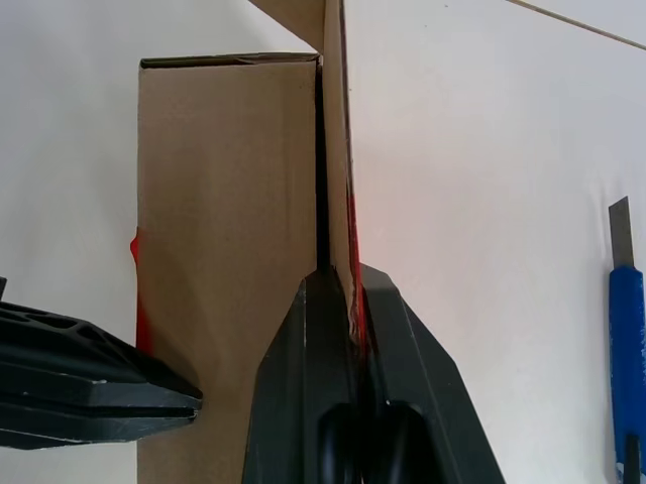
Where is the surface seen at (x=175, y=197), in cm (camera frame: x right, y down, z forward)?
(-3.9, -1.3, 10.9)

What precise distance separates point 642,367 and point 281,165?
0.19 m

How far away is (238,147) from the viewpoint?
0.357ft

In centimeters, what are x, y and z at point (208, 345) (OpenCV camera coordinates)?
(-3.0, 2.8, 11.0)

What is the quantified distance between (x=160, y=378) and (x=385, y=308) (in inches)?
2.61

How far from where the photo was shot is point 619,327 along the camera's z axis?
191 mm

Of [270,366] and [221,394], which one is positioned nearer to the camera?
[270,366]

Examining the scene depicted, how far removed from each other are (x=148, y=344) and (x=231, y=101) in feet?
0.23

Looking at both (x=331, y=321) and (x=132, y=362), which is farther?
(x=132, y=362)

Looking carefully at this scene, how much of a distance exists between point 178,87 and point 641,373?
0.22 m

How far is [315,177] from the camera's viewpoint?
10.6cm

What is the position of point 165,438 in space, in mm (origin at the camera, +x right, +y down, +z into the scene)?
(-41, 53, 108)

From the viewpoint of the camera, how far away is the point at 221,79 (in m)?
0.11

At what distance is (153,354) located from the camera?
111 mm

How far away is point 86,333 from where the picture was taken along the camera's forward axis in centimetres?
10.3

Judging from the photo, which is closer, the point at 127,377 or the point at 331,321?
the point at 331,321

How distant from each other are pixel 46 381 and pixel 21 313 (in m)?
0.02

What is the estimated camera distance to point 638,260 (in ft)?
0.68

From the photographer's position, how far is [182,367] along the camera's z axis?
0.11 meters

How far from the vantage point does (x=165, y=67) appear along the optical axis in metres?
0.11

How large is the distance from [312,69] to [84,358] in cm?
9.5
